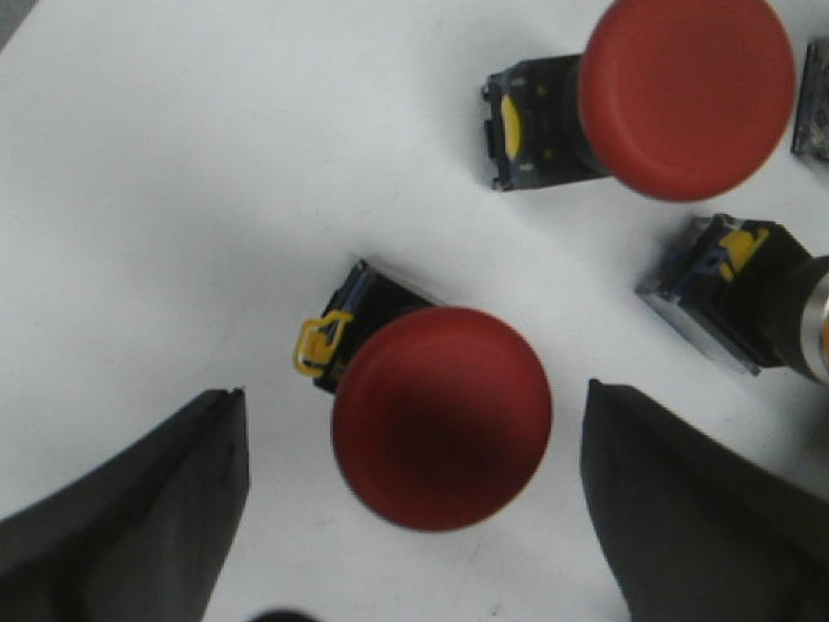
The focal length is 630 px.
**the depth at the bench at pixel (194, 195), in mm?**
169

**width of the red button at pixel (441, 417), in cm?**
3.7

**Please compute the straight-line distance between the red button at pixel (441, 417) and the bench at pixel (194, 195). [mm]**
100

